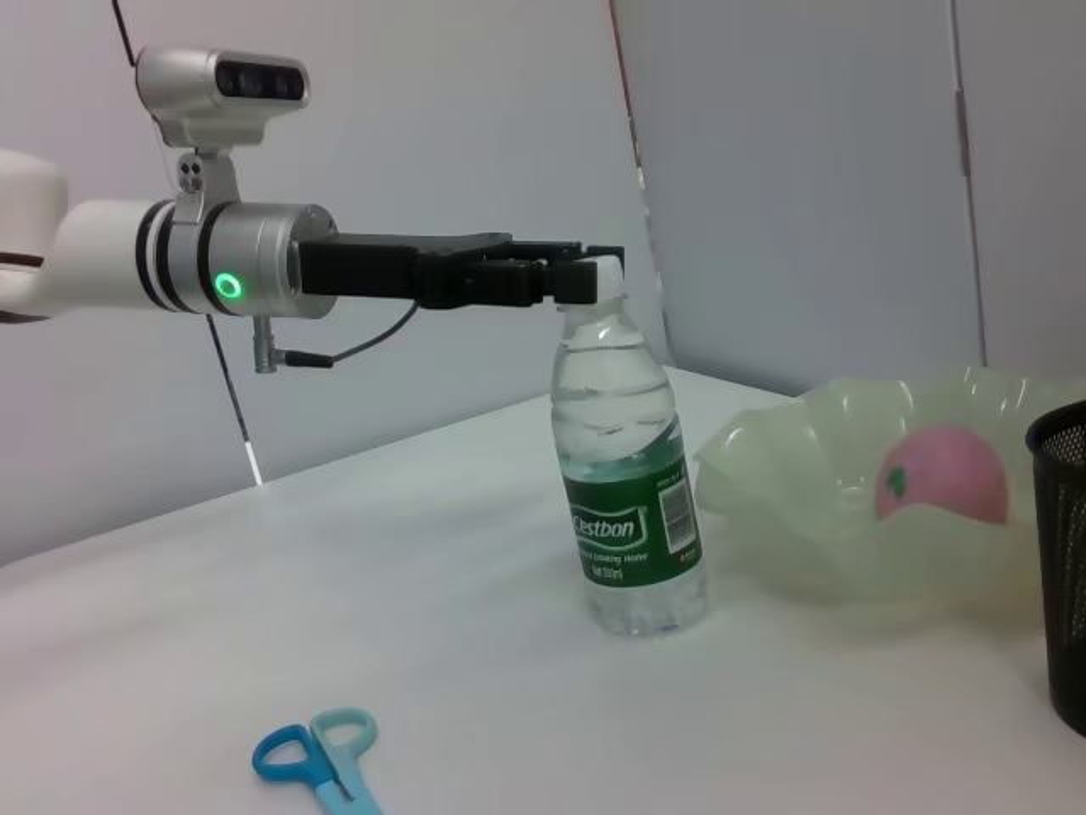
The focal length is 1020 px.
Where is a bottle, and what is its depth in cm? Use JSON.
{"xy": [613, 415], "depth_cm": 45.6}
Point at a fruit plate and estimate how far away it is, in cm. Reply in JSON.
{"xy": [789, 471], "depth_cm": 58.7}
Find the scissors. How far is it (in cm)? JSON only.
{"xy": [330, 764], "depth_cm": 42.7}
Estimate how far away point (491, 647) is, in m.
0.510
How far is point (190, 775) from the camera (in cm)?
45.3
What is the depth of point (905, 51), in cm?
61.0
